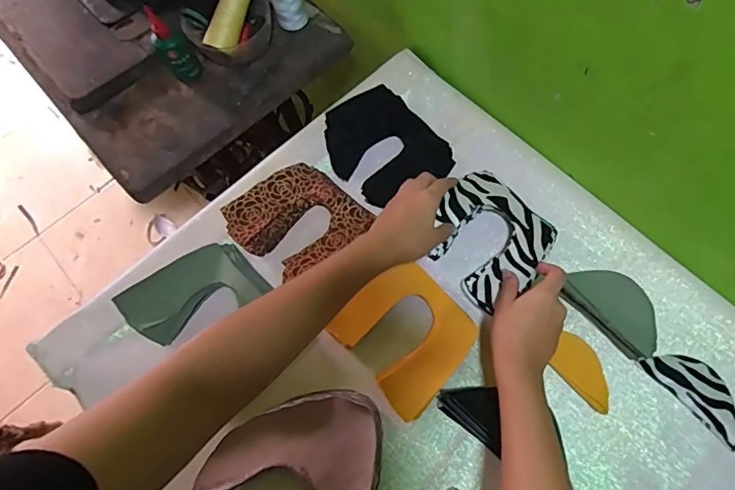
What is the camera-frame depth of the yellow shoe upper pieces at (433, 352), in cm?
54.4
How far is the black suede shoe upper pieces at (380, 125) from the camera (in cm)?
63.3
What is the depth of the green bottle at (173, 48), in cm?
66.7
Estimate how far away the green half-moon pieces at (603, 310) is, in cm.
54.0
